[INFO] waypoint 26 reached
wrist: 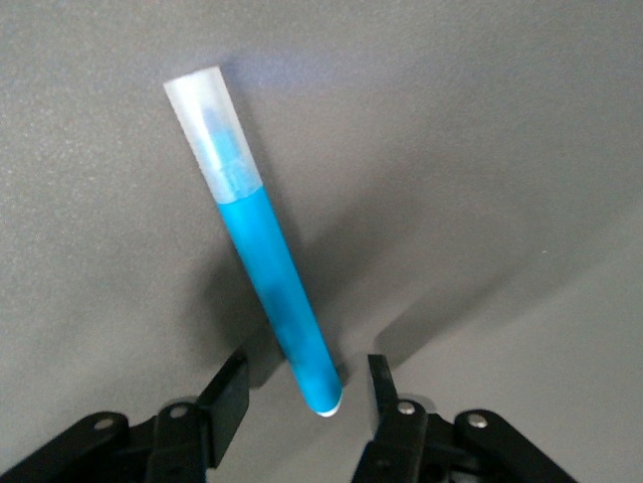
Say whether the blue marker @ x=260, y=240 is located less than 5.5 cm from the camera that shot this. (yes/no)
no

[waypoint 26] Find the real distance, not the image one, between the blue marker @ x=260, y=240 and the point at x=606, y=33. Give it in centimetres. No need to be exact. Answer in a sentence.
distance from the blue marker @ x=260, y=240 to the point at x=606, y=33 is roughly 13 cm

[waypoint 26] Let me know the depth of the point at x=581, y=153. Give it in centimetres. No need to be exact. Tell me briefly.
The point at x=581, y=153 sits 14 cm from the camera.

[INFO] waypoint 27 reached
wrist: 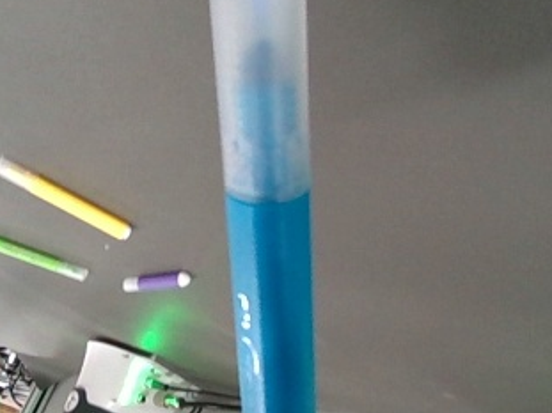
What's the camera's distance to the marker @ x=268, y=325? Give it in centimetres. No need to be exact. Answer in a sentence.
Seen from the camera, the marker @ x=268, y=325 lies at a depth of 13 cm.

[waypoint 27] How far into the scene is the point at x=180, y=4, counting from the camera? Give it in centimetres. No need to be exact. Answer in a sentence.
The point at x=180, y=4 has a depth from the camera of 36 cm.

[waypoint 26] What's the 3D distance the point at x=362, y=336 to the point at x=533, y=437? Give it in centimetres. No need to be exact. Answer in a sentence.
As the crow flies, the point at x=362, y=336 to the point at x=533, y=437 is 13 cm.

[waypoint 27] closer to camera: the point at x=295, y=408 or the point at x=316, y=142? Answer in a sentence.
Comparing the point at x=295, y=408 with the point at x=316, y=142, the nearer to the camera is the point at x=295, y=408.

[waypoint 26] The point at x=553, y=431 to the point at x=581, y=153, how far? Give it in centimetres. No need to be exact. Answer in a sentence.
The segment joining the point at x=553, y=431 and the point at x=581, y=153 has a length of 15 cm.

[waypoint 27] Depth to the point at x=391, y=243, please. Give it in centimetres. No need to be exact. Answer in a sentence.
Seen from the camera, the point at x=391, y=243 lies at a depth of 51 cm.

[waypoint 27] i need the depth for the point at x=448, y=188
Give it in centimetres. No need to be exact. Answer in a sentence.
Measured from the camera, the point at x=448, y=188 is 42 cm away.

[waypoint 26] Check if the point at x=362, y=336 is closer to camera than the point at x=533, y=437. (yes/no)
yes

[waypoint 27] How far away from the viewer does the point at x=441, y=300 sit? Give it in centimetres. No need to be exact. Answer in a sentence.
The z-distance from the camera to the point at x=441, y=300 is 57 cm.

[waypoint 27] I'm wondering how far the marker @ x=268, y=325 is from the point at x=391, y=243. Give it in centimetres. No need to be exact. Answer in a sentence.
The actual distance between the point at x=391, y=243 and the marker @ x=268, y=325 is close to 39 cm.

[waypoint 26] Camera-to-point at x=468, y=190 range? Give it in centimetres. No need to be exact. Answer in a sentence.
The camera is separated from the point at x=468, y=190 by 14 cm.

